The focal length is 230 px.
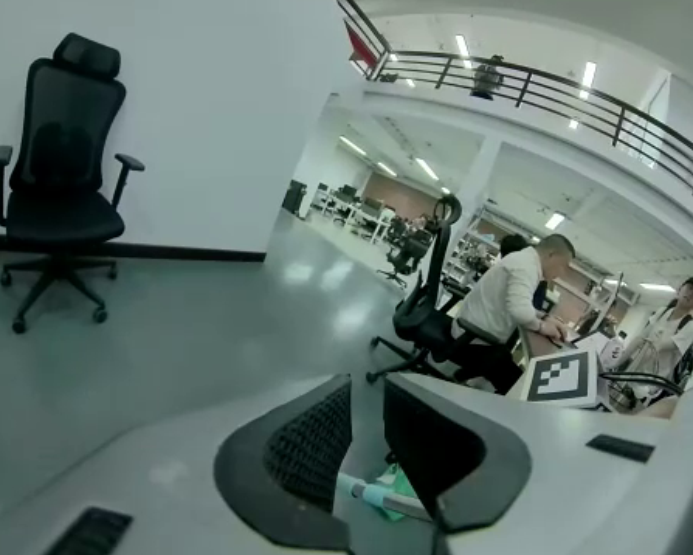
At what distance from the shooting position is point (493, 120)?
222.2cm

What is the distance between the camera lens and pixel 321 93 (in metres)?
1.541

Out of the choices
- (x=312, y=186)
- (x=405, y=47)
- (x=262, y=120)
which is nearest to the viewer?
(x=262, y=120)

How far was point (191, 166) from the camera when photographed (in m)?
1.265

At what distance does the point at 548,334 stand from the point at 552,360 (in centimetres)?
109.3

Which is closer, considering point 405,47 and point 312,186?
point 405,47

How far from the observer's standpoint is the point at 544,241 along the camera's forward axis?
3.253ft

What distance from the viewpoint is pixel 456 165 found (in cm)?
433.6

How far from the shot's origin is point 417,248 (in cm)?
369.6

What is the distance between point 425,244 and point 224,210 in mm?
3007

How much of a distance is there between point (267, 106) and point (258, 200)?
2.353 feet

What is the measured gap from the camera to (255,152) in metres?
1.506

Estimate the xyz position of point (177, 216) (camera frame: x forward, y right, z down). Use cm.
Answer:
(137.6, -115.0, -39.7)

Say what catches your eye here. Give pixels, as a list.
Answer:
- black office chair (61, 183)
- handle (374, 493)

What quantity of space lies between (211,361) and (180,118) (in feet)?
4.436

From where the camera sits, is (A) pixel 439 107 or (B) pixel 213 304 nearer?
(B) pixel 213 304

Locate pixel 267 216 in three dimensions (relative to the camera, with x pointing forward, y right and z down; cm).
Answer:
(190.4, -67.6, -51.5)

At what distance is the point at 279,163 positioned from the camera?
1694 mm
